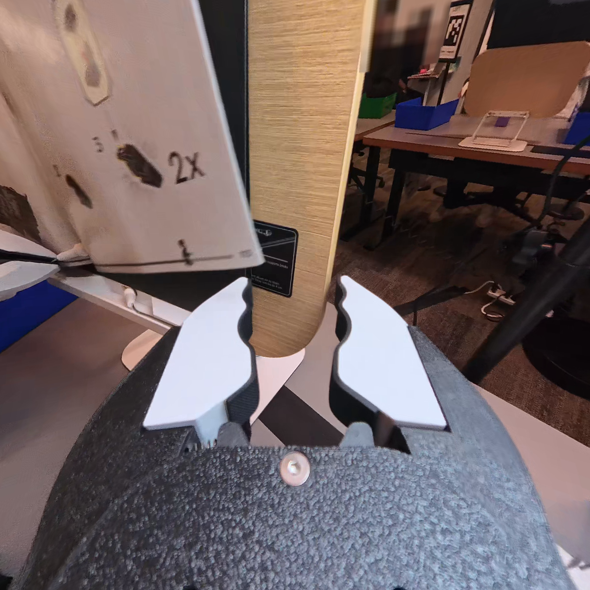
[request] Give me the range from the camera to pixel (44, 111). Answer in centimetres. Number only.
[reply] 13.5
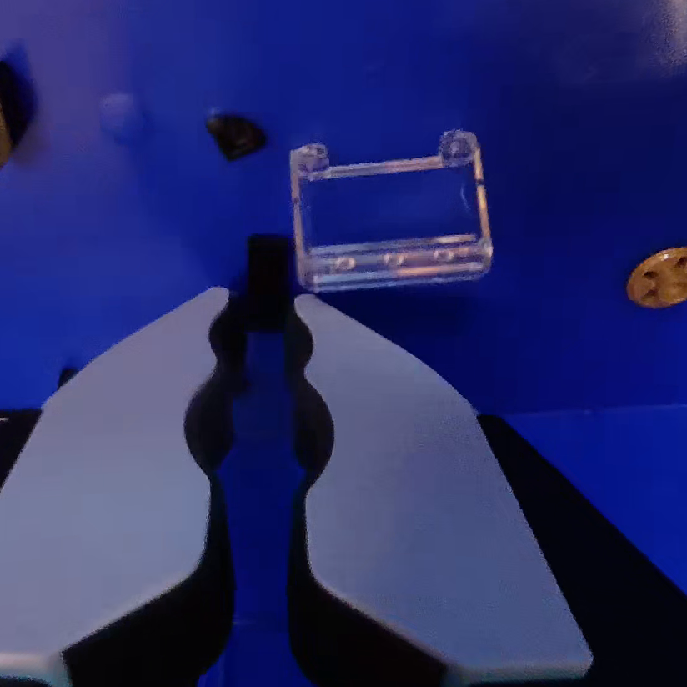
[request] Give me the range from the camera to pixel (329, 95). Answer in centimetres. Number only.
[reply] 11.3
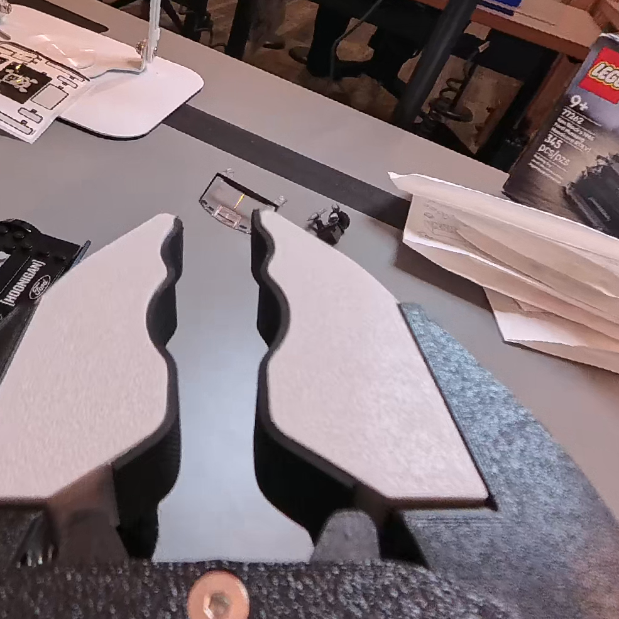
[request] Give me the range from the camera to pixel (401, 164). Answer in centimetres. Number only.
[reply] 46.0
